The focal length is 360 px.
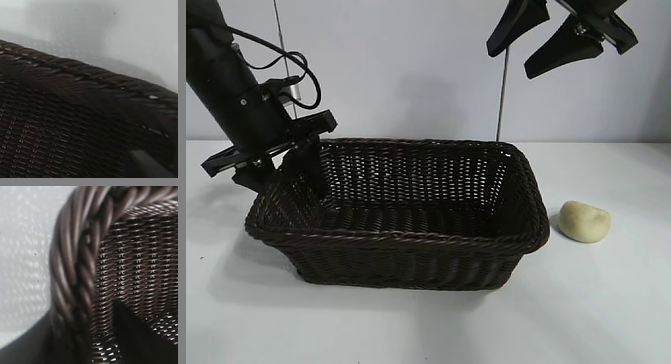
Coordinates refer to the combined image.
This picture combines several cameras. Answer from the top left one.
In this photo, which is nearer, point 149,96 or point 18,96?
point 149,96

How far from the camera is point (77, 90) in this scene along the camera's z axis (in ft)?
0.975

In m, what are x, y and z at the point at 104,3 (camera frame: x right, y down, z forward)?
(0.015, -0.088, 0.373)

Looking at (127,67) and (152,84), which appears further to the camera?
(127,67)

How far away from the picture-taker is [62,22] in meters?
0.387

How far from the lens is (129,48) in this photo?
0.353 m

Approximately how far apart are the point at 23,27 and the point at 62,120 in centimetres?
12.0

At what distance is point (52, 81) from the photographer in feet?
0.985

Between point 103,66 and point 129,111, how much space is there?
0.248ft

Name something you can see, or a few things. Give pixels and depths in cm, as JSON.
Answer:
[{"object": "basket", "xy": [68, 70], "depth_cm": 26.9}]

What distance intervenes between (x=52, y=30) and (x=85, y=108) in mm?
96

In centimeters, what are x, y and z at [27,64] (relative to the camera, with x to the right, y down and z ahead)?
(-4.9, -2.0, 28.5)

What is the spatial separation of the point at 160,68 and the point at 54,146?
0.127 metres

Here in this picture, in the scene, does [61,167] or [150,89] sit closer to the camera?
[150,89]

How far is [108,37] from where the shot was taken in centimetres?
36.4

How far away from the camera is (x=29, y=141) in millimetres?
371

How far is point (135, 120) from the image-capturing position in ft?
1.071

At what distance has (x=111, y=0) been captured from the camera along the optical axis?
0.371 metres
